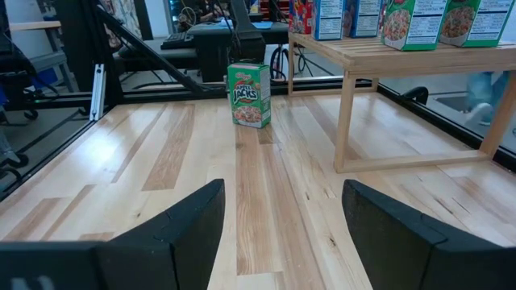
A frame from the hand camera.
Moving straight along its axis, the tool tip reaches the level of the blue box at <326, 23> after 383 millimeters.
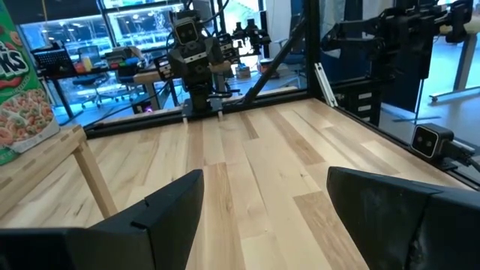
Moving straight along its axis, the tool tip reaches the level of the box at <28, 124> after 107 millimeters.
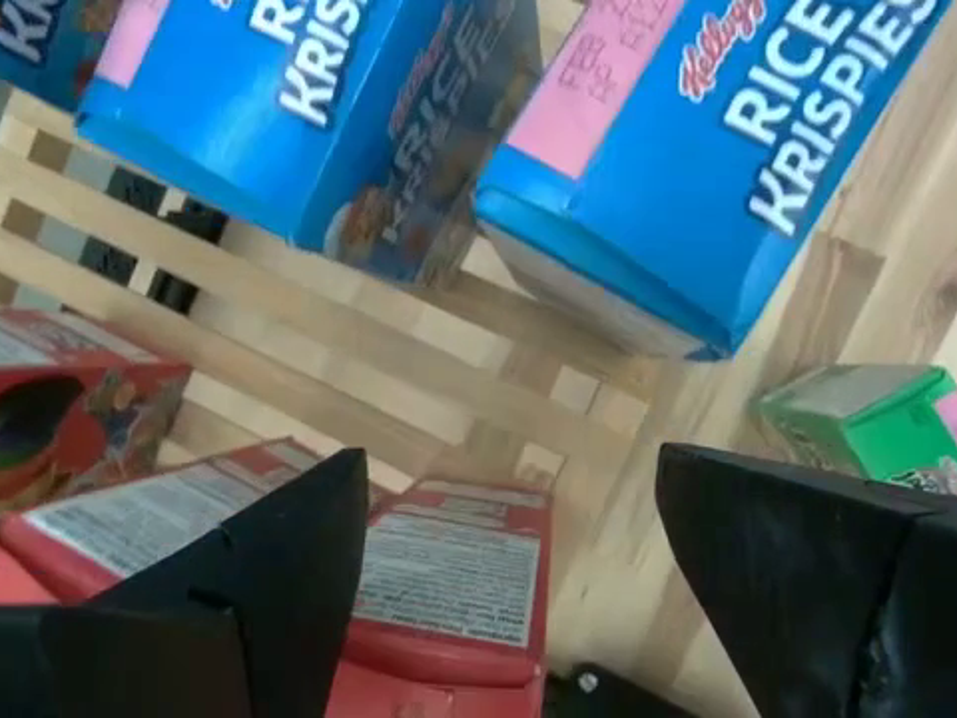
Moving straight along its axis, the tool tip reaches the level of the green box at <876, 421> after 126 millimeters.
